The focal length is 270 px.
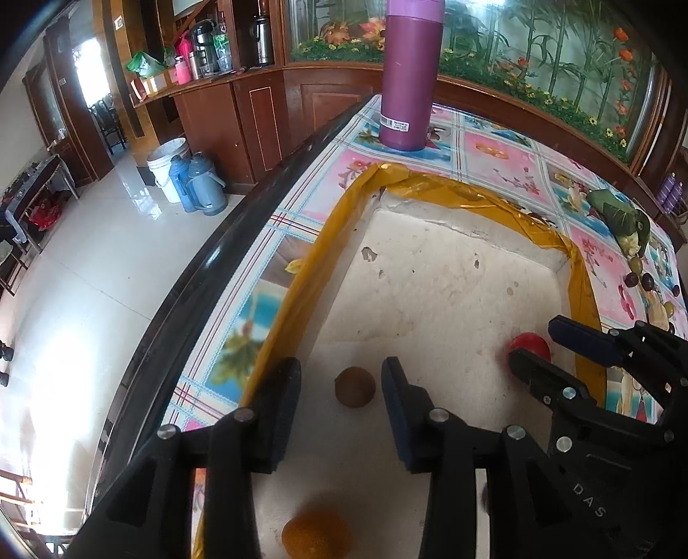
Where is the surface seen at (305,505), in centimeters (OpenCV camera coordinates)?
(-1.8, 10.8, 10.5)

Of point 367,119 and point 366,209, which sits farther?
point 367,119

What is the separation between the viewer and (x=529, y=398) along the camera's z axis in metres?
0.129

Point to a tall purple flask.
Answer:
(410, 73)

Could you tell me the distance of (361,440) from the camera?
124 mm

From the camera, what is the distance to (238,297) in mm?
169

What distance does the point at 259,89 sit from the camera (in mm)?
891

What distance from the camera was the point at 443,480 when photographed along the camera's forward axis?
50mm

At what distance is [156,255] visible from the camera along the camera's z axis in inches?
47.69

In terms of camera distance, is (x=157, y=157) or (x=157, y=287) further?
(x=157, y=157)

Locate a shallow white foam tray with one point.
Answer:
(430, 279)

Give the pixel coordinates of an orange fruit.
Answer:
(315, 535)

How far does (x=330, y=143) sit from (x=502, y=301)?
244 millimetres

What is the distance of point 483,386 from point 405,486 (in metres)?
0.075

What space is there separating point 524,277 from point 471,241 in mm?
55

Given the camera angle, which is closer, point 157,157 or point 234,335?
point 234,335

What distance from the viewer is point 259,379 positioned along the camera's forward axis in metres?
0.099

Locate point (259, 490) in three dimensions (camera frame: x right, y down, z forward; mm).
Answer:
(-43, 103, 107)

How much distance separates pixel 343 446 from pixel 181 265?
1334mm

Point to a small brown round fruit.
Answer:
(354, 386)

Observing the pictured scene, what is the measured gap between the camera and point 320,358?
5.79 inches
